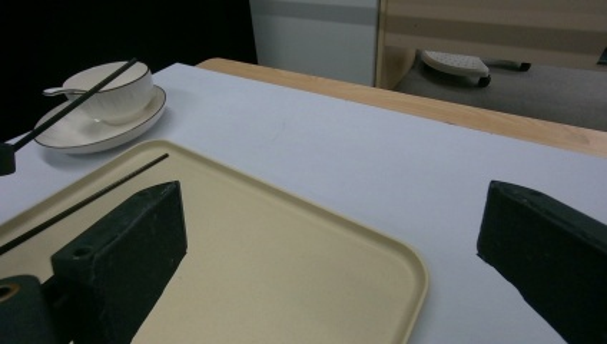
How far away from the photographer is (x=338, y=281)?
245 millimetres

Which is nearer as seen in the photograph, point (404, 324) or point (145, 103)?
point (404, 324)

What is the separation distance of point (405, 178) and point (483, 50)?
3.898 feet

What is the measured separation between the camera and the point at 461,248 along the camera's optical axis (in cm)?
26.0

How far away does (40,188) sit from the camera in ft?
1.213

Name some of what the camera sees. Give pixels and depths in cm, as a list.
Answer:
- tray [301,264]: 25.9 cm
- bowl [113,89]: 40.2 cm

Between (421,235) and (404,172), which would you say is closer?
(421,235)

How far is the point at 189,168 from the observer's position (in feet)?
1.217

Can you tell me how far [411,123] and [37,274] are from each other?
429mm

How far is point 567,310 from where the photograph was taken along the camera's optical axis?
0.069 metres

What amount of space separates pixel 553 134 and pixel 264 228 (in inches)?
15.22

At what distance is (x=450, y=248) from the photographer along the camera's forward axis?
0.262 m

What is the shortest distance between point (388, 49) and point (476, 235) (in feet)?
4.558

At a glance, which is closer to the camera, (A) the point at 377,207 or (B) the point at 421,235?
(B) the point at 421,235

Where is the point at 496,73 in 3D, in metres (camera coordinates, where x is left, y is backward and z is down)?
(-1.090, -1.745, -0.552)

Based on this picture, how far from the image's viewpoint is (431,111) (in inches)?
18.18

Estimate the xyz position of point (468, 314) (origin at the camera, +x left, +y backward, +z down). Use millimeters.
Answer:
(-118, -219, 101)

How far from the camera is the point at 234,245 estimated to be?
0.279 m
